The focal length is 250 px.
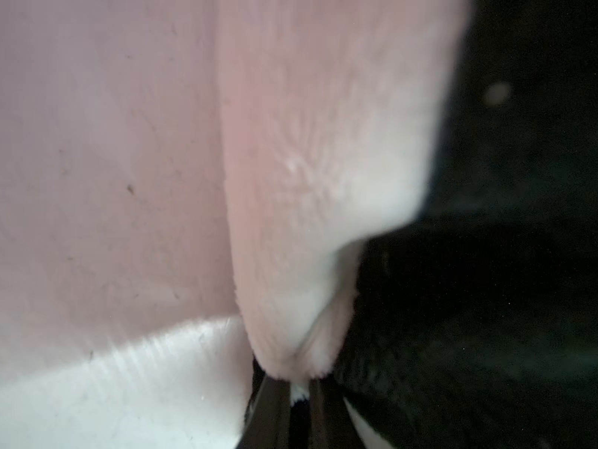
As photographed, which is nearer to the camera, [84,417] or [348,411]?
[348,411]

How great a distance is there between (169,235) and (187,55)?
0.161 feet

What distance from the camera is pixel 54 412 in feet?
0.281

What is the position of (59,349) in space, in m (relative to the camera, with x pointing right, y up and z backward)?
(-0.076, -0.037, -0.080)

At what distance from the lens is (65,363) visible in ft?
0.269

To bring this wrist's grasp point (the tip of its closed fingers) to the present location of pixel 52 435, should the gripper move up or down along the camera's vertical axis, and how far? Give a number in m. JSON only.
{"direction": "down", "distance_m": 0.020}

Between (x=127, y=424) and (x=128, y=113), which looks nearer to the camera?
(x=128, y=113)

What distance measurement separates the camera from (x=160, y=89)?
6.7cm

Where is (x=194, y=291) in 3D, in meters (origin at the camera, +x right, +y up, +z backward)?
(-0.038, -0.022, -0.090)

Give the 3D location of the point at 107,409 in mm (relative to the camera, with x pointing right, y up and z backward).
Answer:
(-71, -64, -93)

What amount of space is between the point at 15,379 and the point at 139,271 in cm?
4.8

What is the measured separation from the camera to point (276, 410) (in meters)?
0.066

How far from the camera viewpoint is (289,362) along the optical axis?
0.079 m

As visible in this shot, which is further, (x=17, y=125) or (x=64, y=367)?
(x=64, y=367)

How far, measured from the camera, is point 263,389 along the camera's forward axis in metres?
0.073

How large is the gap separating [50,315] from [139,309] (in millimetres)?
23

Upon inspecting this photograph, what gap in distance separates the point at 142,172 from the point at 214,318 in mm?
56

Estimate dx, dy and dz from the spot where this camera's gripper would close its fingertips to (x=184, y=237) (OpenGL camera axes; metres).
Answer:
(-0.037, 0.045, 0.014)

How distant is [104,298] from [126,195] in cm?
3.3

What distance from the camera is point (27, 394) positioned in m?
0.081

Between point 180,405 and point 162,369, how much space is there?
0.021 meters

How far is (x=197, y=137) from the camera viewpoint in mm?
74

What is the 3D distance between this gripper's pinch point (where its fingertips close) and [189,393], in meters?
0.048

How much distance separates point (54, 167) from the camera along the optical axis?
0.064m
